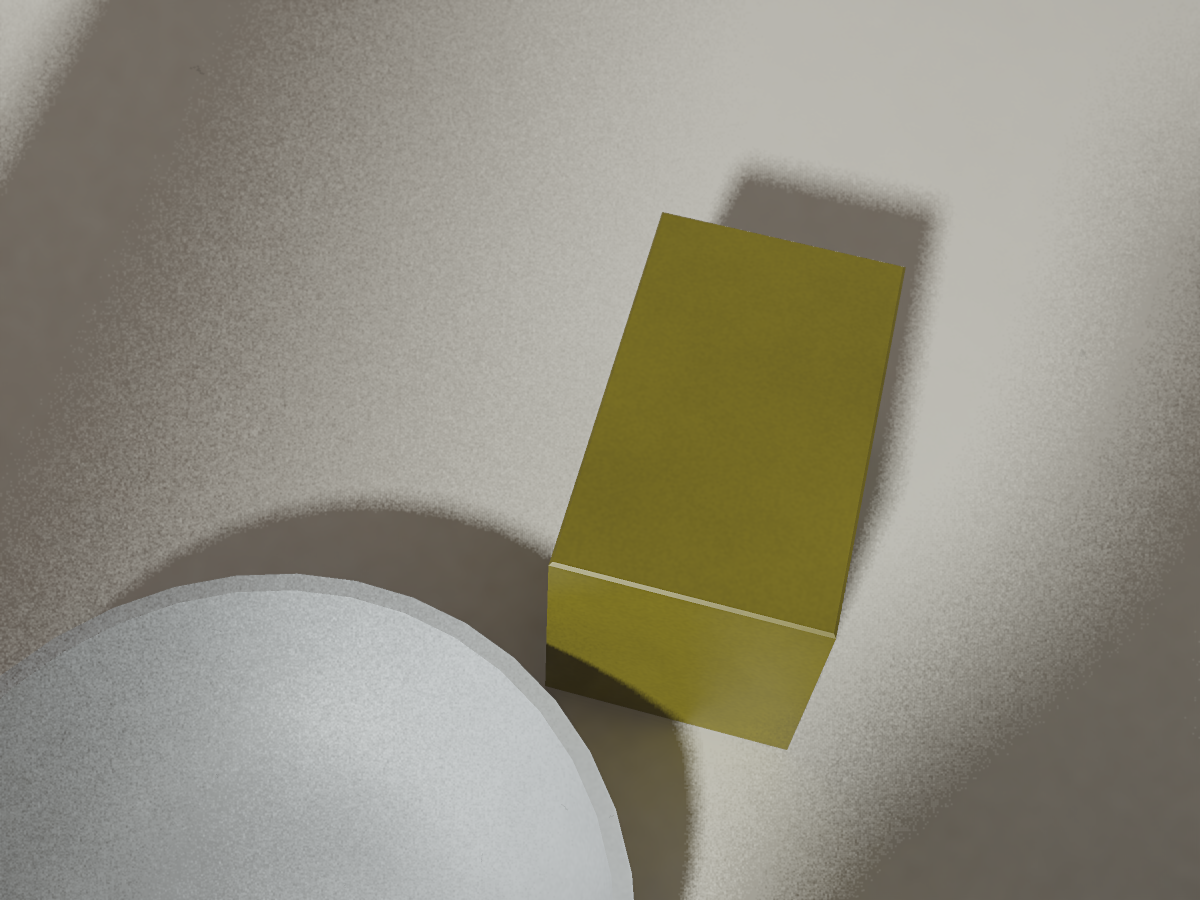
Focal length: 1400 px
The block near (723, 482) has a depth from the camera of 21.4 cm.
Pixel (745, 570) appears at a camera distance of 20.6 cm.
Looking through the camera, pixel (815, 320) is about 23.2 cm away.
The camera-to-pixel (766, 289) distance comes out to 23.5 cm.
